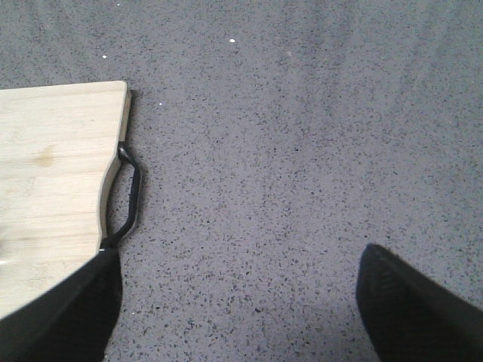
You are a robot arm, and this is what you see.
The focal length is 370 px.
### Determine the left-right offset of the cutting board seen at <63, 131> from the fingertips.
169 millimetres to the left.

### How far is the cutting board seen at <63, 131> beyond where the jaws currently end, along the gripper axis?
About 247 millimetres.

